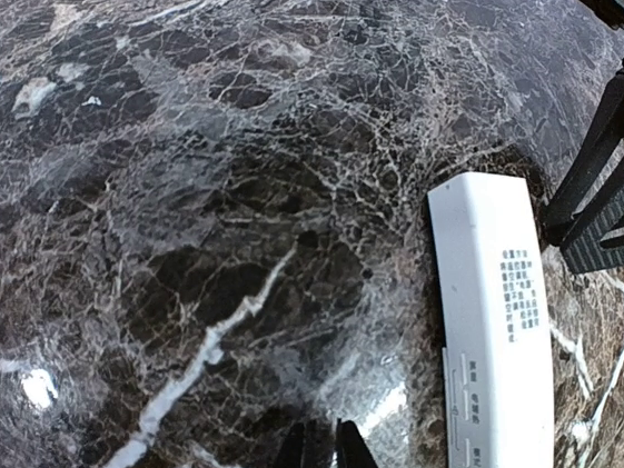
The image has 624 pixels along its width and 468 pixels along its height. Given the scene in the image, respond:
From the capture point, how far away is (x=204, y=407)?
0.09 metres

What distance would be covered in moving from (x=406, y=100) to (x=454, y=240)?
61mm

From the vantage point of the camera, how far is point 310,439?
9.7 centimetres

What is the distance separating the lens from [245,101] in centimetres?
11.6

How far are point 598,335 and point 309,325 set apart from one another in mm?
147

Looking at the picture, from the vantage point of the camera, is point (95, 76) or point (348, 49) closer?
point (95, 76)

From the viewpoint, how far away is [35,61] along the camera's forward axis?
0.10 m

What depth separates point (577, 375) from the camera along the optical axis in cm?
13.4

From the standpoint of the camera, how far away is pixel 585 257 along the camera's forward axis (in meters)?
0.12

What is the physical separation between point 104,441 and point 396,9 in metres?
0.20

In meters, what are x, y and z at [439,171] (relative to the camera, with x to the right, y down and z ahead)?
(0.047, -0.023, 0.133)

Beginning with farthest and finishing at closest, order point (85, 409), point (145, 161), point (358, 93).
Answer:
1. point (358, 93)
2. point (145, 161)
3. point (85, 409)

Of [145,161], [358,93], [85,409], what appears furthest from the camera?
[358,93]

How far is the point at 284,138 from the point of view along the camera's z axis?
11.7cm

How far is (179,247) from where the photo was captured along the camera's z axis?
9.9cm

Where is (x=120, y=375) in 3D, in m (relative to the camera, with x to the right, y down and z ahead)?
(-0.050, 0.037, 0.086)

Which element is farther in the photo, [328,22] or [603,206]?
[328,22]

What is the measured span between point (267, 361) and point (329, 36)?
118 mm

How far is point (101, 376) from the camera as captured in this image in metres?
0.08

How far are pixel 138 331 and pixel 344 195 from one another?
0.238ft

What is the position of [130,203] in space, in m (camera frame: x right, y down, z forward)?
(-0.050, -0.008, 0.098)

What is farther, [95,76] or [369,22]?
[369,22]

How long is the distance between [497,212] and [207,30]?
0.11 m
